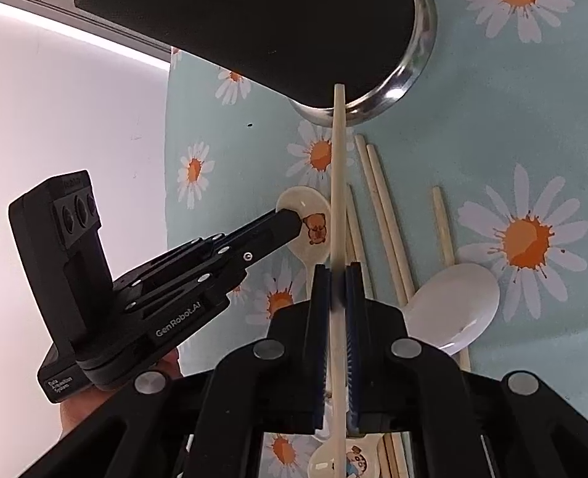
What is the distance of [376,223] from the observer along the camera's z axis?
0.666ft

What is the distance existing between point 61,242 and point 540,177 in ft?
0.727

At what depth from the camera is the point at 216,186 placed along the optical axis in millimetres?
306

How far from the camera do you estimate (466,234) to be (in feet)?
0.549

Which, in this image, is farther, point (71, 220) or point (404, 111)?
point (404, 111)

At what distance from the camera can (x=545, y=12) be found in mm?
133

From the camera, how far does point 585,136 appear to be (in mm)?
126

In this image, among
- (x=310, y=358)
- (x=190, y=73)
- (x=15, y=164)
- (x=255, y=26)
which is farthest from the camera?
(x=15, y=164)

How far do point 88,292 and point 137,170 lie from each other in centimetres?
148.0

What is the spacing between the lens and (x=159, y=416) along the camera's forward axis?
0.215 feet

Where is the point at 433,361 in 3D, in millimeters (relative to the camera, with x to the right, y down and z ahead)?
(30, 28, 76)

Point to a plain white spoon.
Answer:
(455, 307)

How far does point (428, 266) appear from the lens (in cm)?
18.0

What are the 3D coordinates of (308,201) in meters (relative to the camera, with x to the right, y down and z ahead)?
(0.009, -0.023, 0.232)

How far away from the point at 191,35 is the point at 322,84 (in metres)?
0.077

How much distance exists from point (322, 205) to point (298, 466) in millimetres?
184

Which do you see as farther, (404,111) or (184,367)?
(184,367)

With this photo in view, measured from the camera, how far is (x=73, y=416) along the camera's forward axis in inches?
6.53
